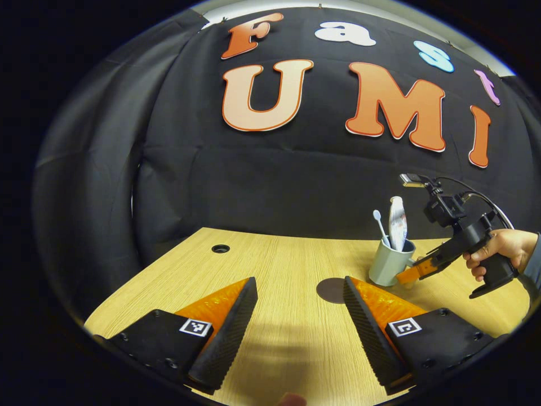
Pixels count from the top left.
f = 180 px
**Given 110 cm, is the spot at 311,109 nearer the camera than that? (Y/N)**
Y

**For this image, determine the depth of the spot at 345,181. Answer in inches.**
22 in, roughly.

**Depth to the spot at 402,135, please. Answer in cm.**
45 cm.

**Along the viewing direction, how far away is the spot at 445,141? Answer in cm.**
Estimated at 39 cm.

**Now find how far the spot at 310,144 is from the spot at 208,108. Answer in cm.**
They're about 42 cm apart.

